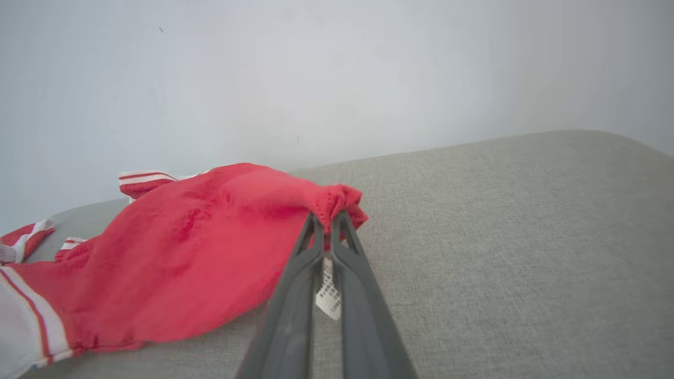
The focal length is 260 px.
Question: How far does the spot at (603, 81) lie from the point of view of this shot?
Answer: 43.1 centimetres

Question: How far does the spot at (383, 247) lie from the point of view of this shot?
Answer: 22.4 centimetres

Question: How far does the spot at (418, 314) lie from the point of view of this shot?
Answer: 17.1 centimetres

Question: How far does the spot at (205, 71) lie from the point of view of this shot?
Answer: 48.2 centimetres

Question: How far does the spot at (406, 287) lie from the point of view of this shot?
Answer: 18.8 centimetres

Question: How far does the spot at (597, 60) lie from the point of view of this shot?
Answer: 41.6 centimetres

